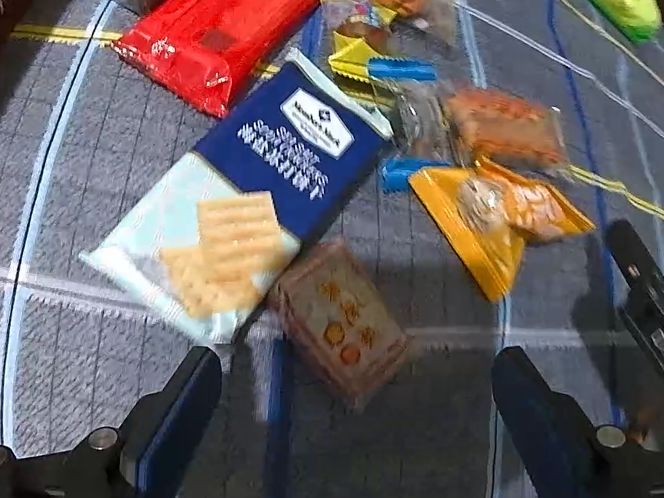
Would a block dropped immediately to the image-right of the red pack at pixel <218, 17> crowd the space between the red pack at pixel <218, 17> and the small brown pack at pixel <340, 323>?
a. no
b. yes
b. yes
To widen the gap between the small brown pack at pixel <340, 323> and the red pack at pixel <218, 17> by moving only the red pack at pixel <218, 17>, should it be shoved right or left in the image?
a. left
b. right
a. left
Suppose the photo is turned upside down. Does the blue cracker pack at pixel <252, 194> end up nearer the bottom than the red pack at pixel <218, 17>?
a. no
b. yes
a. no
